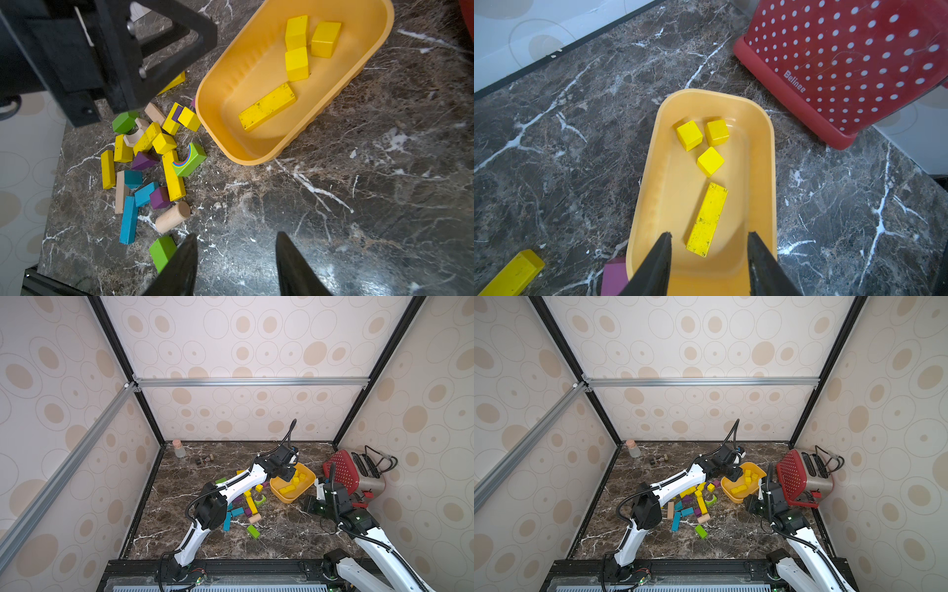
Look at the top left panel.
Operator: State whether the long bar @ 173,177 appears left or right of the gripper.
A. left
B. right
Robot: A
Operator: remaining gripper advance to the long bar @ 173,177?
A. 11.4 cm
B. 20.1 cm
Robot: B
